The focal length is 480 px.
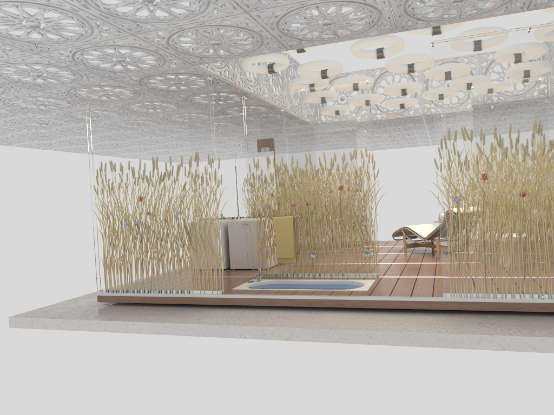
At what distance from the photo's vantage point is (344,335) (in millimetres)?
4540

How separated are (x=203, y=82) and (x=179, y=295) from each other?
2606 millimetres

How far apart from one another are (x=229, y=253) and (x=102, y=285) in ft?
7.44

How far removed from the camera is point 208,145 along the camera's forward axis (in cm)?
570

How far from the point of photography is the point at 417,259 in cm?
785

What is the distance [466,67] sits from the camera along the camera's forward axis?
4735 mm

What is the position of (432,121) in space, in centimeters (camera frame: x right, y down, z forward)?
(376, -209, 1164)

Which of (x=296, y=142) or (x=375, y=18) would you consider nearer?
(x=375, y=18)

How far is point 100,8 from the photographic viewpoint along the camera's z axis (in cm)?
405

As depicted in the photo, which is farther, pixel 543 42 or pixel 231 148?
pixel 231 148

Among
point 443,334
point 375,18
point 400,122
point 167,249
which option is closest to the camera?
point 443,334

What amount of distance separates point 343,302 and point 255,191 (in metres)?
2.30

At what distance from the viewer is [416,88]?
884cm

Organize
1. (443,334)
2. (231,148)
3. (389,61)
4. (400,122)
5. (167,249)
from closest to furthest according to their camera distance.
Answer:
1. (443,334)
2. (167,249)
3. (389,61)
4. (231,148)
5. (400,122)

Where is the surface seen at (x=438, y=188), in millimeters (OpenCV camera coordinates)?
(1635, -189, 4858)

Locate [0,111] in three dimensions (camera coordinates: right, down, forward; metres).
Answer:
(-4.55, -1.58, 7.89)

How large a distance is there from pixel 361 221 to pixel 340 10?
2634mm

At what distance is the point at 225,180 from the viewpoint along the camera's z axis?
8.36 metres

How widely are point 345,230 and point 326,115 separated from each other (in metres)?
1.57

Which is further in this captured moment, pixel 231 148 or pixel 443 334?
pixel 231 148

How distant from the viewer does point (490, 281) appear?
4729 mm

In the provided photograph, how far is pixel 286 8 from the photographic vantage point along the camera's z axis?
4255 millimetres

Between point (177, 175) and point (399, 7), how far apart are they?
3102 mm
